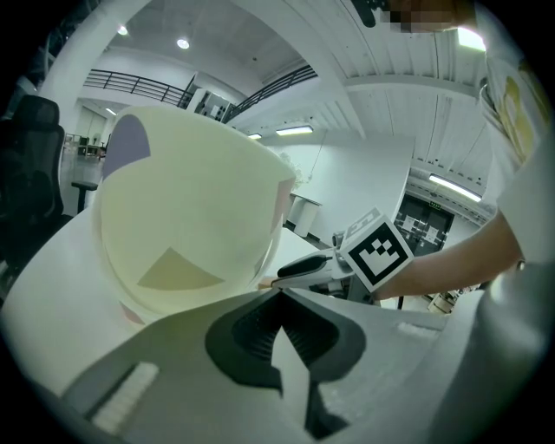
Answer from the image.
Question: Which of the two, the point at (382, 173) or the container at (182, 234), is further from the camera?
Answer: The point at (382, 173).

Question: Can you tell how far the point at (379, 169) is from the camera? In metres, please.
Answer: Depth: 1.951 m.

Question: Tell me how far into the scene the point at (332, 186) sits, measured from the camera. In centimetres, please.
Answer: It's 252.6 cm away.

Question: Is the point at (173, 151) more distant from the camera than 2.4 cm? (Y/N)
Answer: Y.

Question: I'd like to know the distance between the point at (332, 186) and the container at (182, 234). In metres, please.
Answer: Straight line: 2.826 m.

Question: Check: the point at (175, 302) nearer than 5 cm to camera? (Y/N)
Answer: N.

